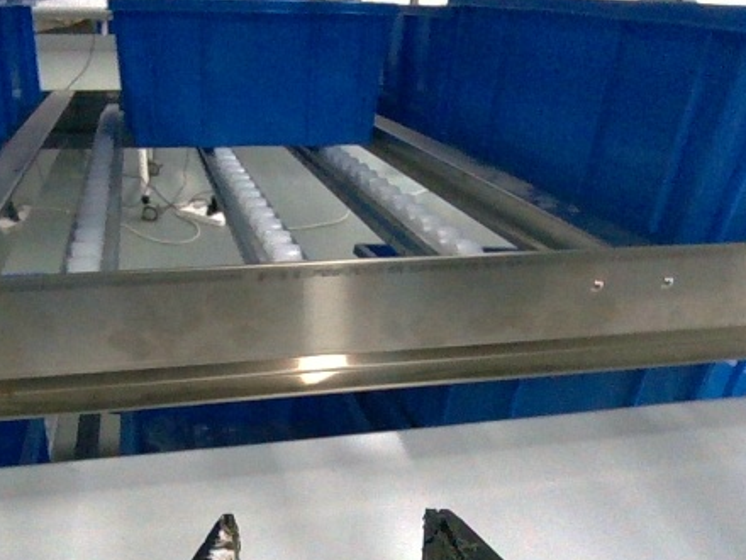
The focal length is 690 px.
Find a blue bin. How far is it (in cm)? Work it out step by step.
Location: (217, 70)
Edges: (122, 72), (380, 72)
Apparent span = 380 - 122 = 258 px
Physical span ~ 31.8 cm
Depth = focal length * physical span / apparent span = 690 * 31.8 / 258 = 85.0 cm
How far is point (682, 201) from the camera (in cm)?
50.4
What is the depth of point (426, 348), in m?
0.487
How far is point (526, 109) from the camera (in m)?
0.697
